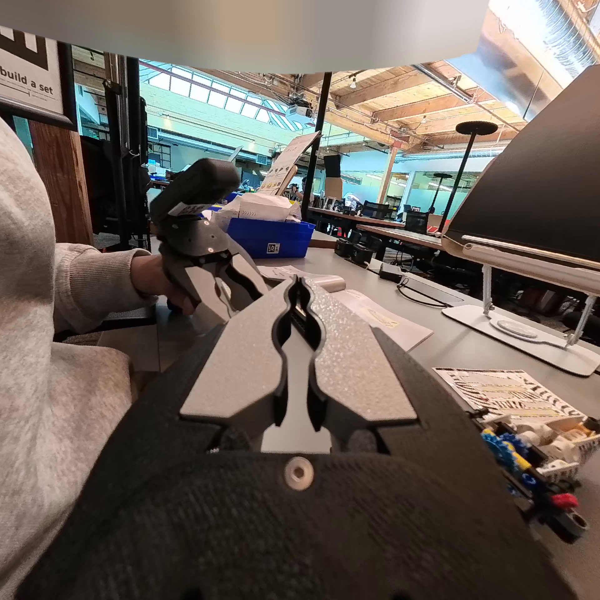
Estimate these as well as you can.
The spot at pixel (x=569, y=259) — depth? Use metres. Round it.

about 0.36 m

distance from the spot at pixel (x=523, y=5) to the spot at pixel (x=143, y=302)? Use metres. Round it.

about 3.68 m

Which lies at the greater depth: the spot at pixel (x=96, y=104) or the spot at pixel (x=237, y=151)?

the spot at pixel (x=96, y=104)

Give the 3D distance separating the spot at pixel (x=237, y=151) and the spot at pixel (x=132, y=233). Use metres. Round it.

about 1.53 m

Estimate the extra distance from the camera to the spot at pixel (x=132, y=233) compared with the spot at pixel (x=143, y=302). Use metres. Round it.

about 0.60 m

what's the real distance the spot at pixel (x=542, y=413) to the spot at pixel (x=569, y=259)
Use metres. Round it.

about 0.23 m

Find the distance between the spot at pixel (x=542, y=413) and the camera. Use metres. Round it.

about 0.27 m

